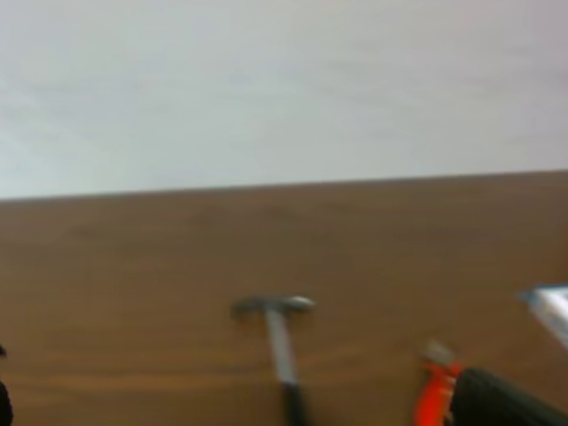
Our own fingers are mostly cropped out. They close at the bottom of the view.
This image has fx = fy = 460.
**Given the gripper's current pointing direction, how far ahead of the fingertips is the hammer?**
26.3 centimetres.

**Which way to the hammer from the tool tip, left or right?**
Right.

